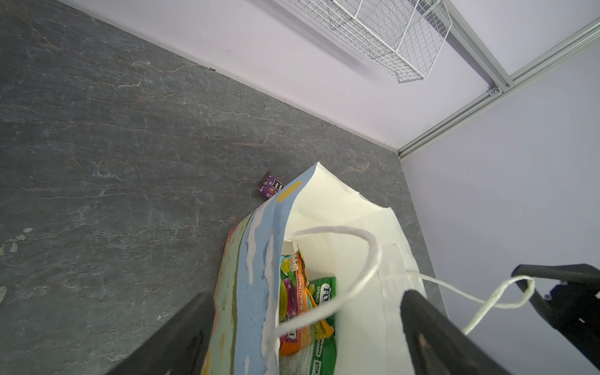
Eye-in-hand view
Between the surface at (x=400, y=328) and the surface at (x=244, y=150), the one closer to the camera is the surface at (x=400, y=328).
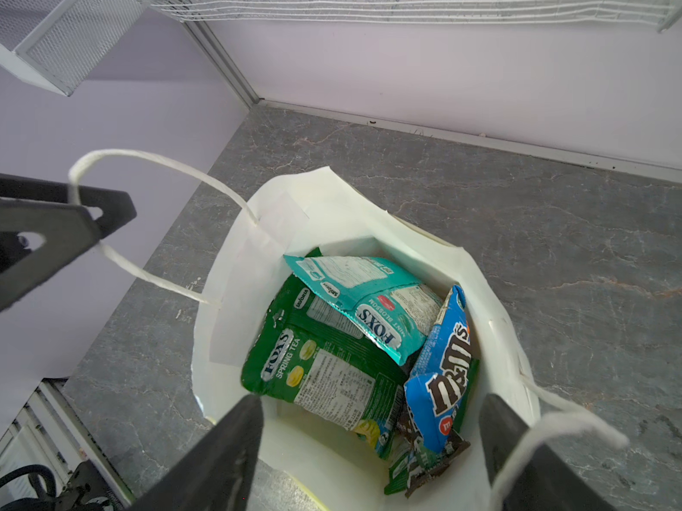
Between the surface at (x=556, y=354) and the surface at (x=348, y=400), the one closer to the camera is the surface at (x=348, y=400).
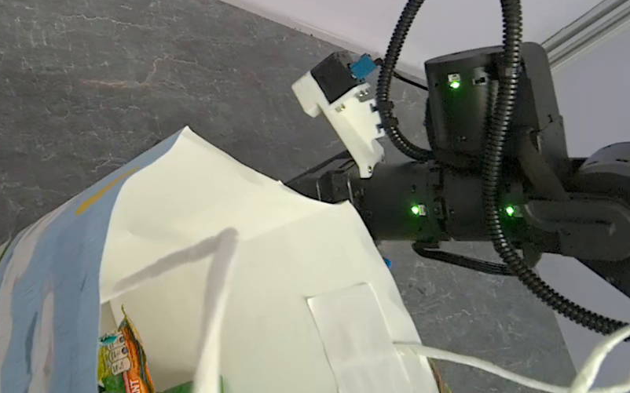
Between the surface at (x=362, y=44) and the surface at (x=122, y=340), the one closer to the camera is the surface at (x=122, y=340).
